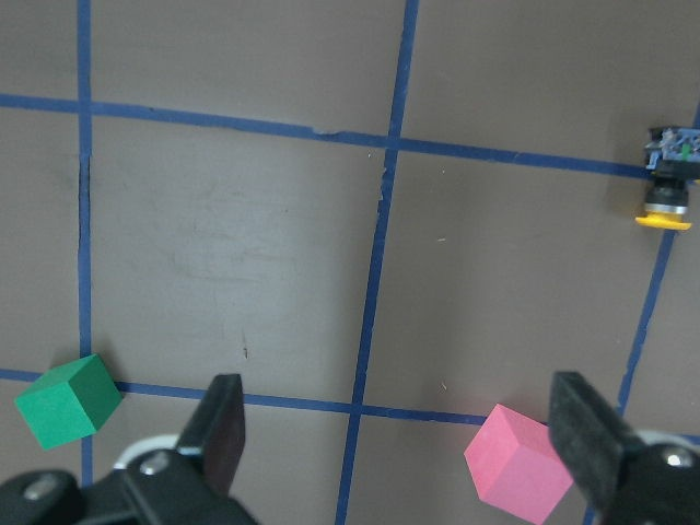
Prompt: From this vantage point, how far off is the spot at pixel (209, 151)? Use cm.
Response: Approx. 40.3 cm.

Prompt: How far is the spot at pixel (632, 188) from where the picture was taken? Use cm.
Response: Approx. 41.7 cm.

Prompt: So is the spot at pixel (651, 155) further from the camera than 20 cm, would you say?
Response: Yes.

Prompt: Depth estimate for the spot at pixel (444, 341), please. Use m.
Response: Approx. 0.447 m.

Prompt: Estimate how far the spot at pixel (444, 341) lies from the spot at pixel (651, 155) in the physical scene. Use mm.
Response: Approx. 222 mm.

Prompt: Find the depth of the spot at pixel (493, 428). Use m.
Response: Approx. 0.447 m.

